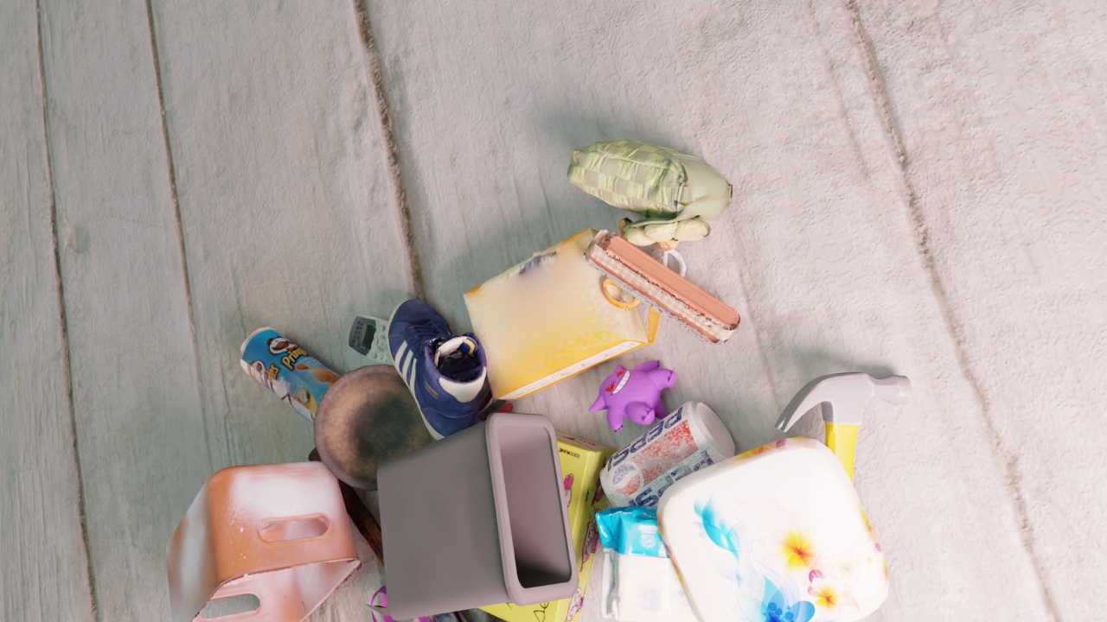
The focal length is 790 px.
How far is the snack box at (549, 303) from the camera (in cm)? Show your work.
Opposite edges: (491, 387), (660, 315)
True span: about 22.1 cm
Apparent span = sqrt((660 - 491)^2 + (387 - 315)^2) = 184 px
Distance from the camera = focal length * true span / apparent span = 790 * 22.1 / 184 = 94.9 cm
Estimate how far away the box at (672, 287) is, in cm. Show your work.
Opposite edges: (591, 241), (732, 333)
True span: about 18.3 cm
Apparent span = sqrt((732 - 591)^2 + (333 - 241)^2) = 168 px
Distance from the camera = focal length * true span / apparent span = 790 * 18.3 / 168 = 86.1 cm
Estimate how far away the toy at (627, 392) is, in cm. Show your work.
Opposite edges: (589, 410), (665, 410)
True span: about 8.7 cm
Apparent span = 665 - 589 = 76 px
Distance from the camera = focal length * true span / apparent span = 790 * 8.7 / 76 = 90.4 cm
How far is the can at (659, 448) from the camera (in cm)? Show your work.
Opposite edges: (606, 497), (723, 422)
True span: about 15.0 cm
Apparent span = sqrt((723 - 606)^2 + (497 - 422)^2) = 139 px
Distance from the camera = focal length * true span / apparent span = 790 * 15.0 / 139 = 85.3 cm
